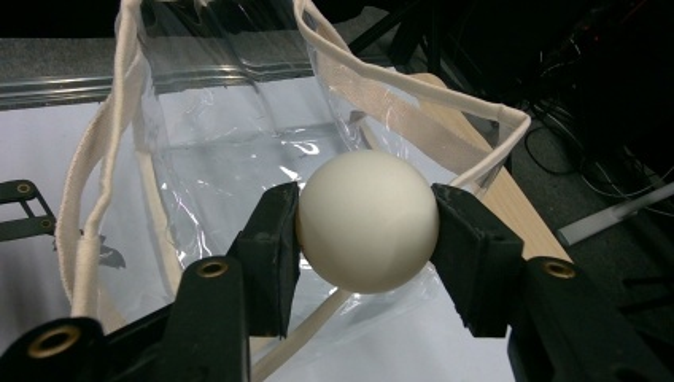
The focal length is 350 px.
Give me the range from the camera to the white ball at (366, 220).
The depth is 8.1 centimeters.
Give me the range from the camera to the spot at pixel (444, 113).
The depth is 51.3 centimeters.
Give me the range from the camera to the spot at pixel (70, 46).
The depth is 112.8 centimeters.
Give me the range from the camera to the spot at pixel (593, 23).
The depth is 142.9 centimeters.
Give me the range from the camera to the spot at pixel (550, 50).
The depth is 147.8 centimeters.
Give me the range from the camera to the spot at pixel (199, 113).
The depth is 36.7 centimeters.
